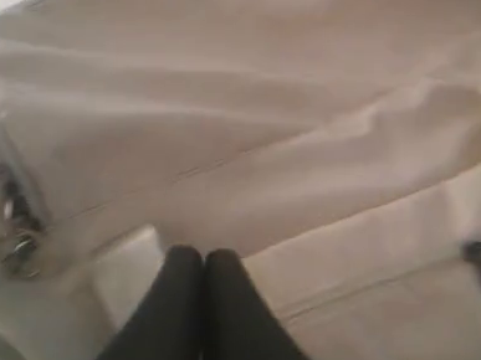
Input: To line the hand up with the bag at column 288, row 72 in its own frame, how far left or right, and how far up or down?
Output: Move 5.9 centimetres right and 3.0 centimetres down.
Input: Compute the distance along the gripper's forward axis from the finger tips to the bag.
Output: Approx. 28.1 centimetres.
